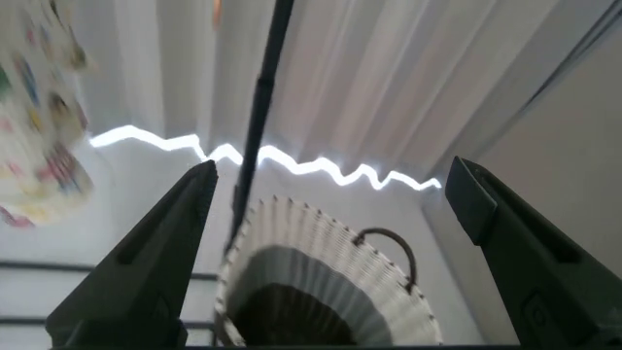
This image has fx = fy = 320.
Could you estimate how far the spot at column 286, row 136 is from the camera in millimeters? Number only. 1330
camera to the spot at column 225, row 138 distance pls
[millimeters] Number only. 1301
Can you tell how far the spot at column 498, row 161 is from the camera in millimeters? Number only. 1232
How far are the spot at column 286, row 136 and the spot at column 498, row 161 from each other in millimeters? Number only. 855
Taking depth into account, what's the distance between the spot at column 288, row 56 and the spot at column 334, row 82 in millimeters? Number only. 192
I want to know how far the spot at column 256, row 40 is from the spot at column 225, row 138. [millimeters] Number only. 438
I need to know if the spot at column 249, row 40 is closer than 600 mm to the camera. no
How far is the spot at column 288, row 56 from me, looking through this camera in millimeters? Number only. 1068
